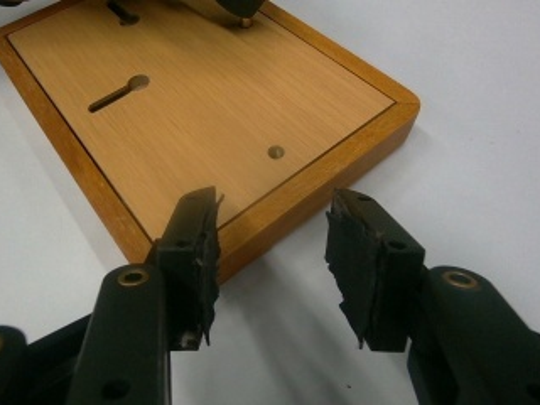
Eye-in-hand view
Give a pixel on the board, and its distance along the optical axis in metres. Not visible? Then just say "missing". (218, 102), 0.14m
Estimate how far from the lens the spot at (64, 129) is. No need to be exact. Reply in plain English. Along the camera's viewing axis, the spot at (64, 129) is 0.14m out.
